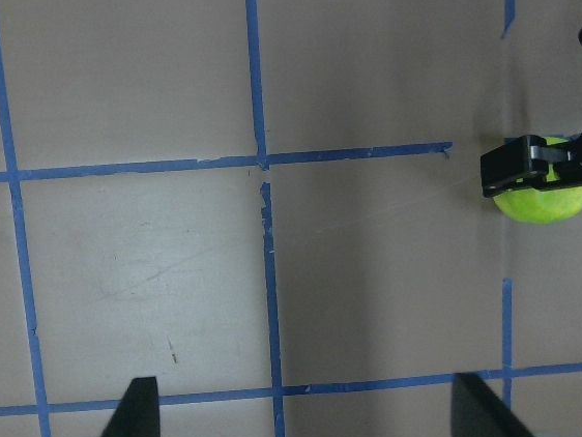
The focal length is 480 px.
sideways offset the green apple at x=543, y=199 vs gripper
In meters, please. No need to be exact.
0.22 right
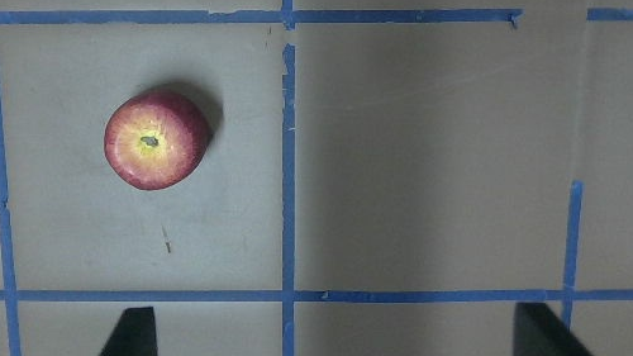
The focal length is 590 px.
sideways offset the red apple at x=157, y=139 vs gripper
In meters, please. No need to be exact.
0.11 left
